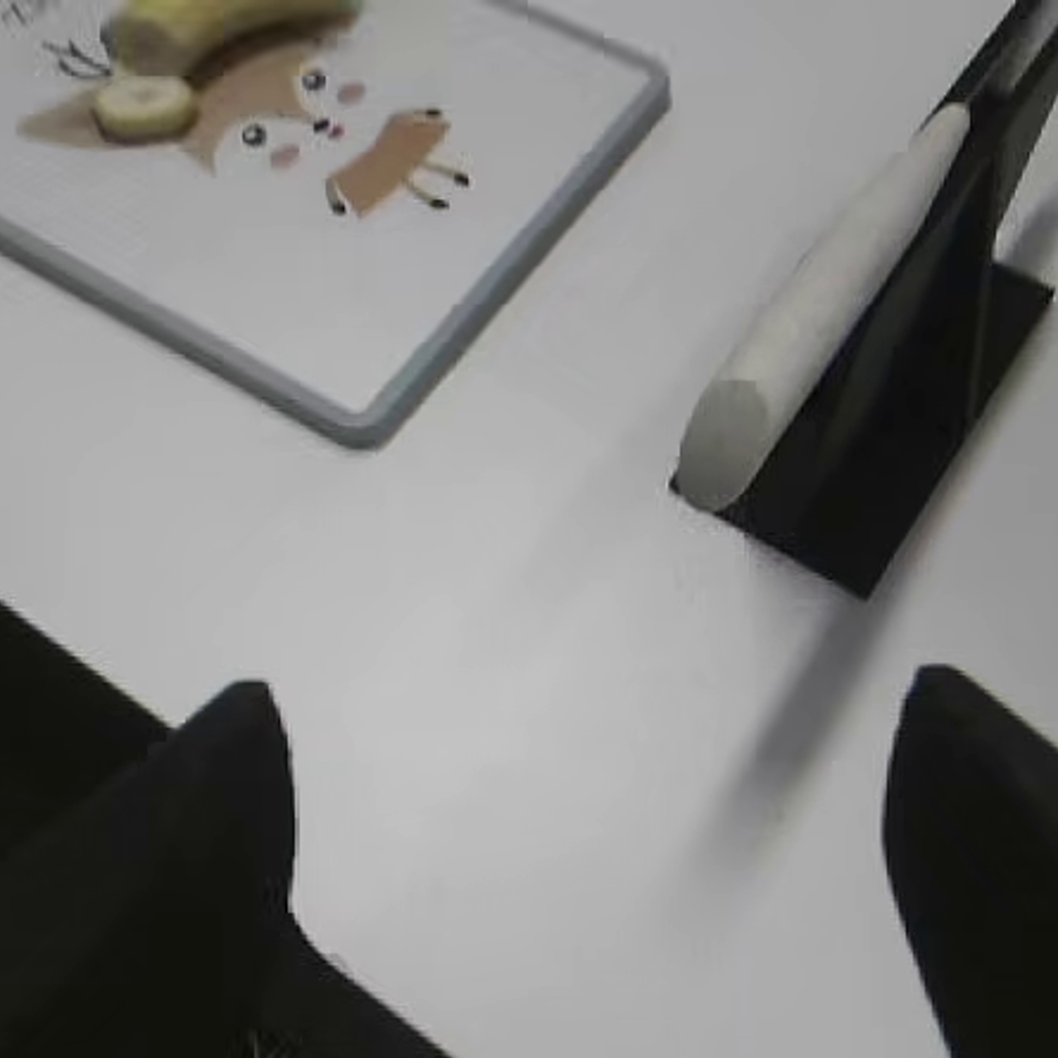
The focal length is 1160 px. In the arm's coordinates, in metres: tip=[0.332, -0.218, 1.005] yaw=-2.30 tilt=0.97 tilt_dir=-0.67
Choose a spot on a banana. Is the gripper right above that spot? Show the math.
Banana: pixel (141, 108)
Spot straight below the gripper: (663, 1053)
Error right in the image ~ -0.190 m
Error up in the image ~ 0.344 m
Image right, in the arm's axes = (cos(yaw), sin(yaw)) = (cos(-2.30), sin(-2.30)) = (-0.666, -0.746)
Image up, in the arm's axes = (-sin(yaw), cos(yaw)) = (0.746, -0.666)
Move = error right * image right + error up * image up = -0.190 * (-0.666, -0.746) + 0.344 * (0.746, -0.666) = (0.383, -0.087) m
New position = tip + move = (0.332, -0.218) + (0.383, -0.087) = (0.715, -0.305) m
Length of the move = sqrt(0.383**2 + (-0.087)**2) = 0.393 m
Lined up (within 0.02 m)? 0.393 >= 0.02, so no
